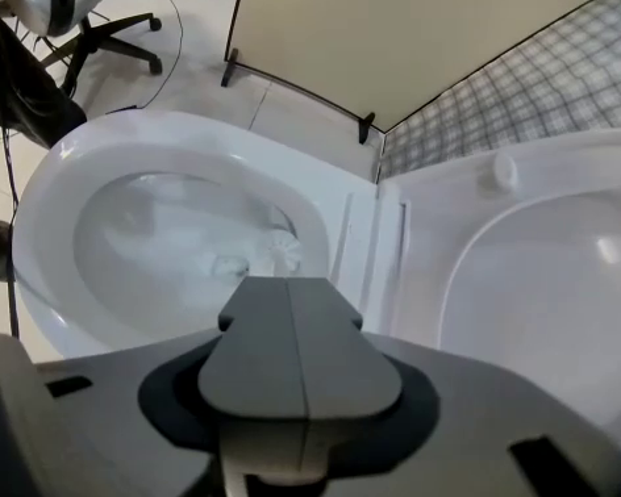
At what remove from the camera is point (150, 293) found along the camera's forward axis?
0.29m

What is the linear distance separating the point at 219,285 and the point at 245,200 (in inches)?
8.78

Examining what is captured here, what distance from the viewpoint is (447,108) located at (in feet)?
1.95

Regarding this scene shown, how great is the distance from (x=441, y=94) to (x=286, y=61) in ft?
2.25

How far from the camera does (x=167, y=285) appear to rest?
326mm

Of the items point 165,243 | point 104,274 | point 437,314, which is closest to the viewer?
point 437,314

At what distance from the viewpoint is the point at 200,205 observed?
1.092 feet

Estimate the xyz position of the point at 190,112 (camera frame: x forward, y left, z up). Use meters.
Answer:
(0.543, 0.435, 0.498)

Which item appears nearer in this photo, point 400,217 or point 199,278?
point 400,217

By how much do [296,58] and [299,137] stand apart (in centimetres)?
33.6

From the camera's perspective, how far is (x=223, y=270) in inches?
18.06

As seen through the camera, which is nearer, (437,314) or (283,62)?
(437,314)

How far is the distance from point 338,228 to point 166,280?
0.34m

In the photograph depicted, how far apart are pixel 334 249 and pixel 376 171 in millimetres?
811

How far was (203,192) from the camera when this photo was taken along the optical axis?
0.32 metres

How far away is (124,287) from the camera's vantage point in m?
0.24

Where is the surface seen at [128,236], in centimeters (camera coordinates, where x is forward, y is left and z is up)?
(26.6, 32.1, 1.4)

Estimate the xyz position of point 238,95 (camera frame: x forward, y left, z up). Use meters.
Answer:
(0.626, 0.278, 0.619)

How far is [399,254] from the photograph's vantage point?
263 millimetres

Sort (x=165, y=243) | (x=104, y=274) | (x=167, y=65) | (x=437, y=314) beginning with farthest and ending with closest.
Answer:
(x=167, y=65), (x=165, y=243), (x=104, y=274), (x=437, y=314)

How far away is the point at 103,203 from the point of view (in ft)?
0.66

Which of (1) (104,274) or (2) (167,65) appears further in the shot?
(2) (167,65)

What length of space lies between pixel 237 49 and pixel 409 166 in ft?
2.76
